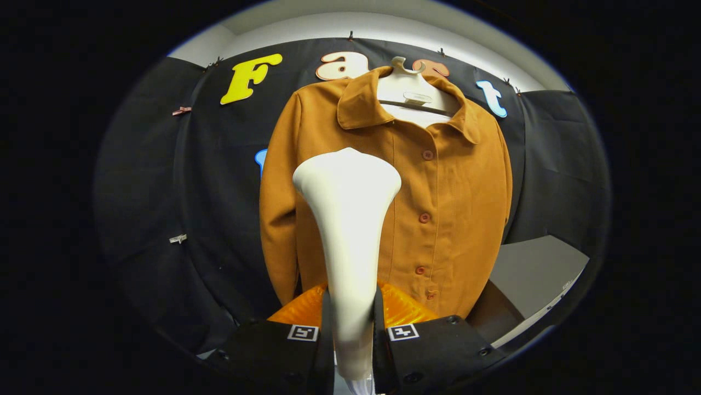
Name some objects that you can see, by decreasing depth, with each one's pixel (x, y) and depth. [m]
- orange button shirt: [442, 232]; 0.246 m
- white clothes hanger: [404, 88]; 0.233 m

